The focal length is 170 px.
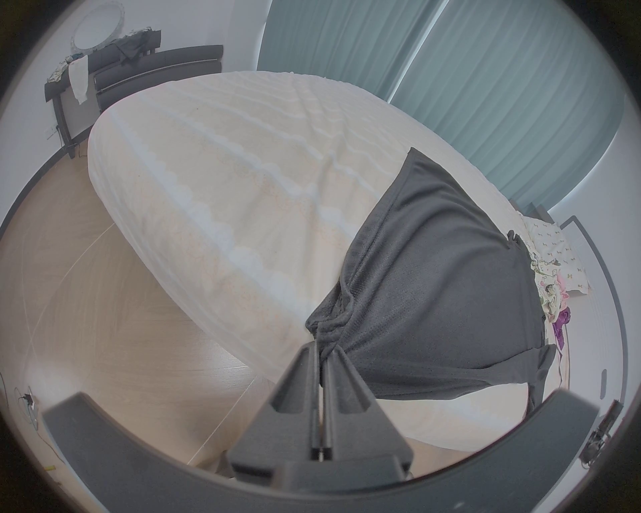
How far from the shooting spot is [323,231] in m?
0.134

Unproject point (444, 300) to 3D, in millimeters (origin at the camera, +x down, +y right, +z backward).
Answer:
(42, 119, -140)

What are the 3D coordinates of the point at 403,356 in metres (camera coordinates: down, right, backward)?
(0.073, 0.061, -0.109)

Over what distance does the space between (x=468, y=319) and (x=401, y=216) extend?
5.14 inches

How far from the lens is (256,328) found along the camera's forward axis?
10.6 cm

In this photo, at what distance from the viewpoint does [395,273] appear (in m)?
0.133

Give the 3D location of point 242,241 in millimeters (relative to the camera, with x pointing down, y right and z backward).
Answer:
(-11, -53, -113)

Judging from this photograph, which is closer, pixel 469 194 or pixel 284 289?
pixel 284 289

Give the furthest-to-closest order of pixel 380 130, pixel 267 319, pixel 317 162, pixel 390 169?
pixel 380 130 > pixel 390 169 > pixel 317 162 > pixel 267 319

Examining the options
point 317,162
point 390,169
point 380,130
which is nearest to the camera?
point 317,162

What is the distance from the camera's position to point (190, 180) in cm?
12.2

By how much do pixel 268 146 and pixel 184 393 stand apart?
0.589m

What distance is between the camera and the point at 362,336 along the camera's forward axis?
0.104m

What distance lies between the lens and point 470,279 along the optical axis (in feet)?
0.542

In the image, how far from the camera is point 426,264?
0.148m

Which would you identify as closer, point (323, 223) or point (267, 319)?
point (267, 319)

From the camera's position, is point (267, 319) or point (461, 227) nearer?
point (267, 319)

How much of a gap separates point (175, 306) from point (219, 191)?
0.484 metres

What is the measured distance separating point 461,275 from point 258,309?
0.209 metres

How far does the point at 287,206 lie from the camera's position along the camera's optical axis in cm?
13.6

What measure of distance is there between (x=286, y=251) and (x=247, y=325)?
57mm

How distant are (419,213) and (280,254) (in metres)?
0.156

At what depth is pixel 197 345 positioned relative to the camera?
38.4 centimetres
